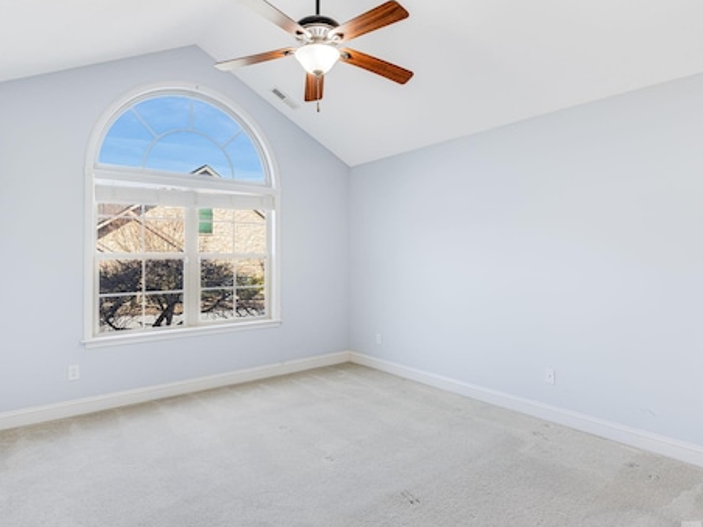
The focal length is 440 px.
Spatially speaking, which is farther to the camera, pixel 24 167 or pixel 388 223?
pixel 388 223

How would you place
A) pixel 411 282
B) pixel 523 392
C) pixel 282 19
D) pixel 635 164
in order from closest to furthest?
pixel 282 19 → pixel 635 164 → pixel 523 392 → pixel 411 282

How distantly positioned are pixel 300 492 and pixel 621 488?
181cm

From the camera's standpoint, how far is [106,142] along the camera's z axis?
3.90 metres

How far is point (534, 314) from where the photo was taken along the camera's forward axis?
3.66 m

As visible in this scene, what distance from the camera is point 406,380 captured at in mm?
4676

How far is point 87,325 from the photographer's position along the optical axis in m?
3.66

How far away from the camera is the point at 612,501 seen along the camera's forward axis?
2344 millimetres

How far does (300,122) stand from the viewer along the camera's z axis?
4.94 metres

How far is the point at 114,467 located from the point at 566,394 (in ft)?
10.7

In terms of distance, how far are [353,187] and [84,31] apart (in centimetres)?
307

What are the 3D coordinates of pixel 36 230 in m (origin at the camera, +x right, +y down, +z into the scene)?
(-2.49, -0.25, 3.46)

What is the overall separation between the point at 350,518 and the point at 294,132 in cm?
398

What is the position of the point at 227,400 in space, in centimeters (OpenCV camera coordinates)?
(-114, 126, 399)

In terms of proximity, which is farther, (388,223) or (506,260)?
(388,223)

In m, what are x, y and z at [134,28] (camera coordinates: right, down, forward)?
(-1.63, -1.76, 3.37)

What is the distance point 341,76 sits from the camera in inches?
156

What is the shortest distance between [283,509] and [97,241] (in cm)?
286

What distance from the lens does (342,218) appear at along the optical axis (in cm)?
540

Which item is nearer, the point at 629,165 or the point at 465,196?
the point at 629,165

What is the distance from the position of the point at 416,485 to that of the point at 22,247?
336 centimetres

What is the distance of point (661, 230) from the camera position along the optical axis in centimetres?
297

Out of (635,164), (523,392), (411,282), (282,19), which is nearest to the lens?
(282,19)
